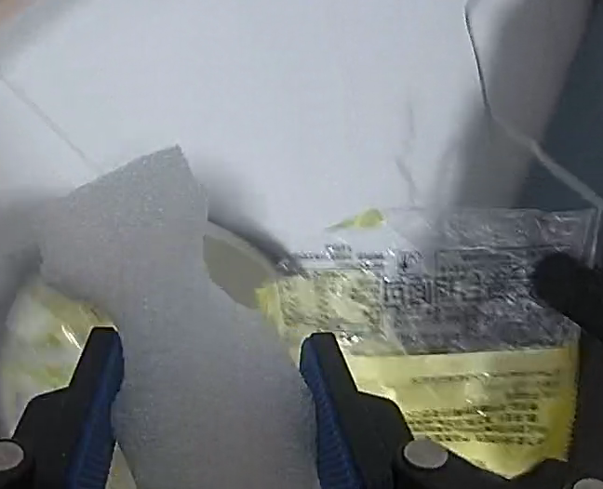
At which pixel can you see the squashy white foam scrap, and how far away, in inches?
(181, 318), 4.2 inches

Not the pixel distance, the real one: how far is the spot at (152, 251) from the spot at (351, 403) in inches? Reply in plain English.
Looks like 1.9 inches.

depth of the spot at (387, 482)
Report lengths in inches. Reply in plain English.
Somewhere near 3.0 inches.

